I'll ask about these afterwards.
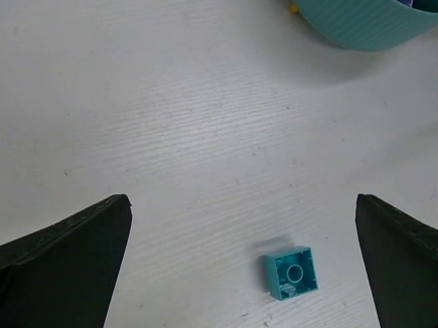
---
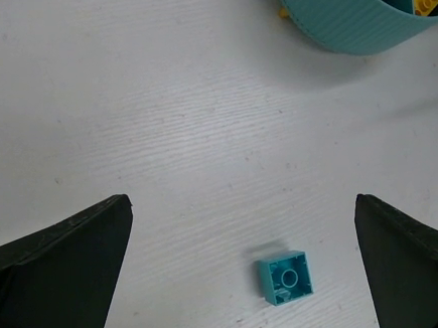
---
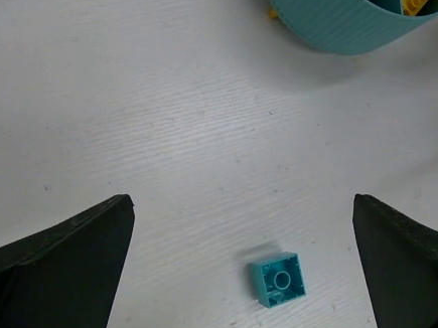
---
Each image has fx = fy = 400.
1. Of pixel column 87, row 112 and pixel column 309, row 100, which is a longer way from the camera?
pixel column 309, row 100
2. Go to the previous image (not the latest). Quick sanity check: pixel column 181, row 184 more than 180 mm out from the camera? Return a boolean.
true
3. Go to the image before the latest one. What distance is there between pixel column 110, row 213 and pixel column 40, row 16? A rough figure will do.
roughly 208 mm
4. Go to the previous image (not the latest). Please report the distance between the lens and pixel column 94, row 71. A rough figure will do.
roughly 286 mm
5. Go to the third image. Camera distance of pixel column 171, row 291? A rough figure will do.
roughly 282 mm
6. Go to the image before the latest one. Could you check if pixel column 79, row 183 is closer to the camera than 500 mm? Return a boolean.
true
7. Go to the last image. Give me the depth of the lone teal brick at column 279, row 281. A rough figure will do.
roughly 291 mm
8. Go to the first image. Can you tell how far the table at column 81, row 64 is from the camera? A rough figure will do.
roughly 284 mm
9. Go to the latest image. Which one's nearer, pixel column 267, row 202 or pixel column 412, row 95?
pixel column 267, row 202
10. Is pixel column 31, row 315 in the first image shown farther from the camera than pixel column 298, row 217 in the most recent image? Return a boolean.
false
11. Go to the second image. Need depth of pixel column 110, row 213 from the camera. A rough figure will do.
roughly 134 mm
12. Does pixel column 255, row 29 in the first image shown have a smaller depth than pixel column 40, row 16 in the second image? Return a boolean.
false
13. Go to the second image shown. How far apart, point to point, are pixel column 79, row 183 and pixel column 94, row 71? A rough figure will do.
roughly 79 mm
